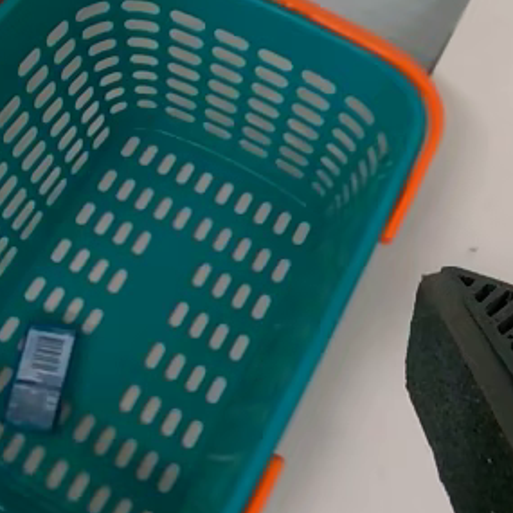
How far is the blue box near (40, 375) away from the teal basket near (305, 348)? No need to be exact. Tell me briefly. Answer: Straight line: 239 mm.
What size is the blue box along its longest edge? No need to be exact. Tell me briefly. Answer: Roughly 74 mm at its longest.
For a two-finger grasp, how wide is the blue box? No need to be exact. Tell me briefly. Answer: Approximately 36 mm.
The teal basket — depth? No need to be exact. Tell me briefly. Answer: Roughly 350 mm.
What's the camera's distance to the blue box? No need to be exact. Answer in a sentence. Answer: I'd say 511 mm.
